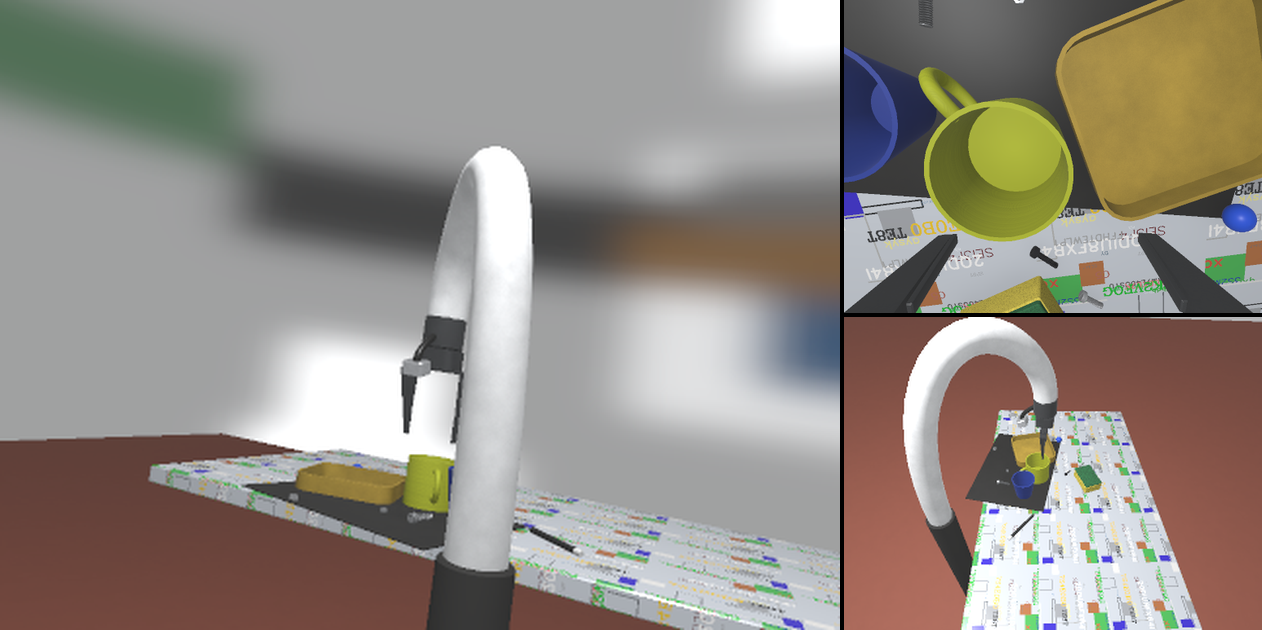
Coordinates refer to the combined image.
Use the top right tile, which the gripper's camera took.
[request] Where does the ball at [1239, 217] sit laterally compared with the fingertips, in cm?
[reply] right: 17.2 cm
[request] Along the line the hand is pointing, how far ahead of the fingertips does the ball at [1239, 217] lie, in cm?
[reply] 8.6 cm
